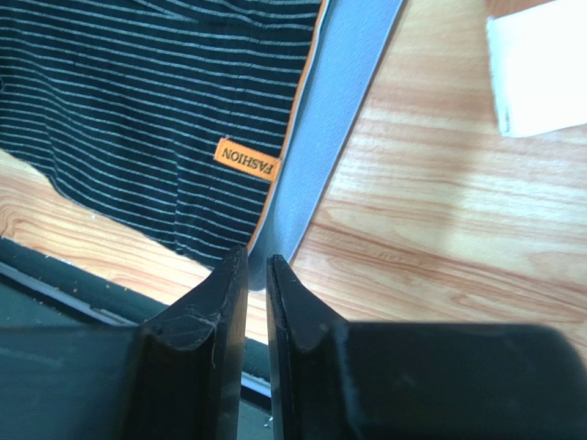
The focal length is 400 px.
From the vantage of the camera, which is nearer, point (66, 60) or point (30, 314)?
point (66, 60)

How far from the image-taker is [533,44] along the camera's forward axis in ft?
0.390

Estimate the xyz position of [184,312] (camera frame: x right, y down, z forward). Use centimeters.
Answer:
(-2.4, 2.1, 8.7)

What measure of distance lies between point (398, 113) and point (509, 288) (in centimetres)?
7.6

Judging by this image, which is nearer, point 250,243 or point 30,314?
point 250,243

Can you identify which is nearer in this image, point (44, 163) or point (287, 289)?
point (287, 289)

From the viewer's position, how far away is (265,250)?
179mm

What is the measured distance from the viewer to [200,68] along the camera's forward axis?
0.561ft

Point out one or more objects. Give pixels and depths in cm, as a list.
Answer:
- cream waistband (568, 73): 11.9 cm
- orange label (246, 157): 17.3 cm

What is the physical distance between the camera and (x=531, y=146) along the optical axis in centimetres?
13.7

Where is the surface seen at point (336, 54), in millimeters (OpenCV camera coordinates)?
(16, -62, 149)

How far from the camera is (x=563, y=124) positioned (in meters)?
0.123

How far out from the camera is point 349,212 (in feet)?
0.545

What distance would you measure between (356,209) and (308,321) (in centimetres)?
8.8

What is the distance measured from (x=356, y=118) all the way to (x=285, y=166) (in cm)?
3.4

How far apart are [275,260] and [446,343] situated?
0.333ft

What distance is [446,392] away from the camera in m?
0.032

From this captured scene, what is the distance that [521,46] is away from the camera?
120 mm
